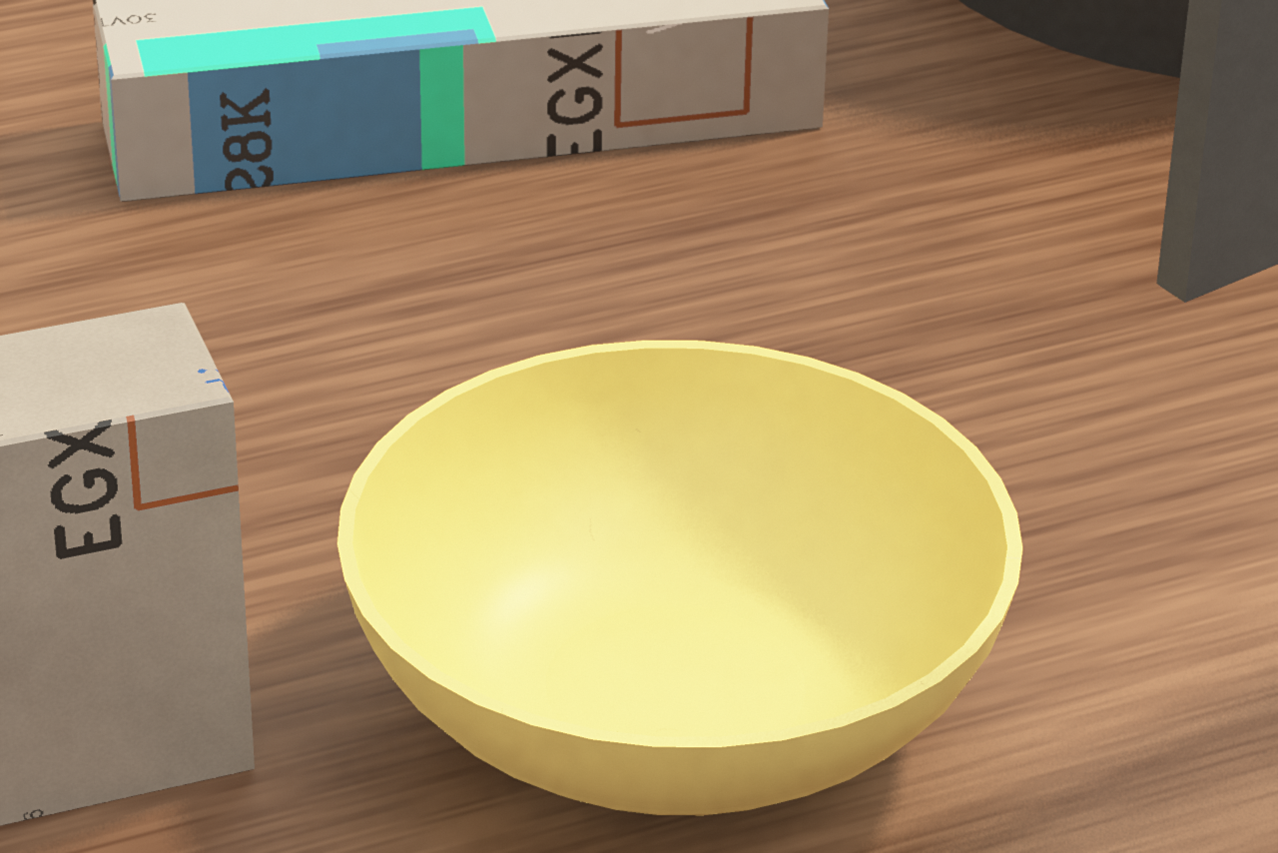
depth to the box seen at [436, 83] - 92.0 cm
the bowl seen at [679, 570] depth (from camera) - 78.7 cm
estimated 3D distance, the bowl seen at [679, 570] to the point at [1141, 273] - 17.6 cm
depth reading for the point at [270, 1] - 93.1 cm
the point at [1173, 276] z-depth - 68.4 cm
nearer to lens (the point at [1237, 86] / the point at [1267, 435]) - the point at [1237, 86]
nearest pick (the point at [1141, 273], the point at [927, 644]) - the point at [927, 644]
